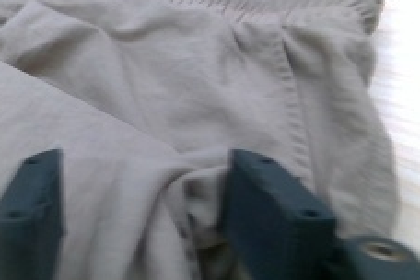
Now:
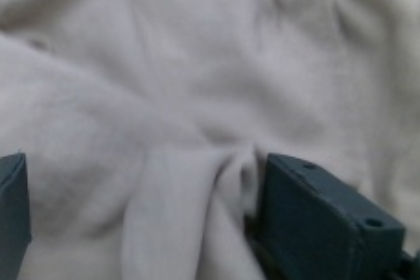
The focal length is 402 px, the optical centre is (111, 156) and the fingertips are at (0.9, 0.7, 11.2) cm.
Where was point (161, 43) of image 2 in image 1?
[145, 82]
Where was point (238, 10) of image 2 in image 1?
[207, 51]
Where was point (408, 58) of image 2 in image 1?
[340, 84]
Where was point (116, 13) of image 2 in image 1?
[108, 60]
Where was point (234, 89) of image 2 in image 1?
[204, 114]
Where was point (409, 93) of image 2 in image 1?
[342, 112]
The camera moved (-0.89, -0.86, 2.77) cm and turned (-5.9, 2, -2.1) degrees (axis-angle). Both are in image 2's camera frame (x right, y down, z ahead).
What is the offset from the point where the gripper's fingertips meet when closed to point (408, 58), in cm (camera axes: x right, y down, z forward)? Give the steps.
Same point in image 1: (340, 84)
Lens distortion: small
Corrected for the turn = (340, 84) rotated by (5.9, -2, 2.1) degrees = (330, 50)
Shift in x = 330 - 408 = -78 px
Pixels from centre = 330 - 111 = 219 px
Depth = (focal length × move right - pixels from centre × move ahead) / shift = (402 × (-0.89) - 219 × 2.77) / (-78) = (-357.78 - 606.63) / (-78) = -964.41 / (-78) = 12.4 cm
Right of the camera ≈ 9.3 cm
Down from the camera ≈ -3.1 cm
Offset = (right, down, depth) - fingertips = (9.3, -3.1, 12.4) - (0.9, 0.7, 11.2) = (8.4, -3.8, 1.2) cm
Between the fingers? no
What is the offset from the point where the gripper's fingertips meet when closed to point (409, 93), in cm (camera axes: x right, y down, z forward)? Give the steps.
Same point in image 1: (342, 112)
Lens distortion: small
Corrected for the turn = (342, 112) rotated by (5.9, -2, 2.1) degrees = (329, 79)
Shift in x = 329 - 409 = -80 px
Pixels from centre = 329 - 111 = 218 px
Depth = (focal length × move right - pixels from centre × move ahead) / shift = (402 × (-0.89) - 218 × 2.77) / (-80) = (-357.78 - 603.86) / (-80) = -961.64 / (-80) = 12.0 cm
Right of the camera = (x - centre x) × depth / focal length = (409 - 111) × 12.0 / 402 = 8.9 cm
Down from the camera = (y - centre y) × depth / focal length = (93 - 156) × 12.0 / 402 = -1.9 cm
Offset = (right, down, depth) - fingertips = (8.9, -1.9, 12.0) - (0.9, 0.7, 11.2) = (8.0, -2.6, 0.8) cm
Between the fingers? no
